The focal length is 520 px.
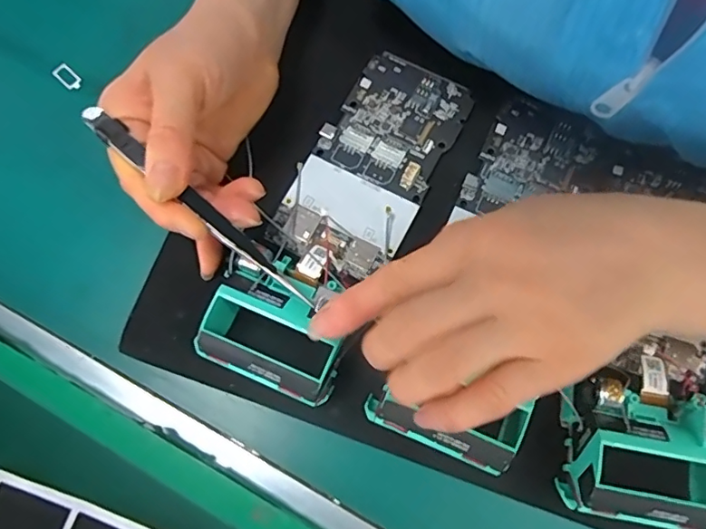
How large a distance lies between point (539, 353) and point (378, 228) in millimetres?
123

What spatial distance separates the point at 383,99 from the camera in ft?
0.994

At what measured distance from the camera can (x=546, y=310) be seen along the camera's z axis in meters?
0.183

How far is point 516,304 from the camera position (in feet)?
0.602

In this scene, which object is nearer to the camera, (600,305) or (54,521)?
(600,305)

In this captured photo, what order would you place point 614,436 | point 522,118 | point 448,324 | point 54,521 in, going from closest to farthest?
point 448,324 < point 614,436 < point 54,521 < point 522,118

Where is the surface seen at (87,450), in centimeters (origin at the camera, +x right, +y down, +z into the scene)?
(-12.7, 9.0, 25.3)

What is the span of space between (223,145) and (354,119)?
0.245ft

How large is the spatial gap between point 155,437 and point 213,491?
3.9 cm

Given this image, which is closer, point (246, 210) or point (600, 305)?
point (600, 305)

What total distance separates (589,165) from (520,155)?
0.127 feet

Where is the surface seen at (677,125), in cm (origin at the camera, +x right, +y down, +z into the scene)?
(13.7, -5.8, 21.6)

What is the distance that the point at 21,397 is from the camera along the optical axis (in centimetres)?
26.3

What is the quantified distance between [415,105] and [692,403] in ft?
0.681

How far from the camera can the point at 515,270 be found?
0.186 m

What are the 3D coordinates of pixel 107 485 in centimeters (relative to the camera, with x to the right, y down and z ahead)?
(-11.5, 10.4, 24.7)

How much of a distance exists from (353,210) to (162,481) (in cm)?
16.5

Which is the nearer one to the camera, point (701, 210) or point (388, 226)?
point (701, 210)

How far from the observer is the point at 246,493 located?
0.245 metres

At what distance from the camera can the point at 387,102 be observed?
11.89 inches

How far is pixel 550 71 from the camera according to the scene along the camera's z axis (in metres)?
0.237

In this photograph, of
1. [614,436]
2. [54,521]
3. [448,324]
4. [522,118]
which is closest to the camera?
[448,324]

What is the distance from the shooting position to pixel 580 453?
0.761 feet
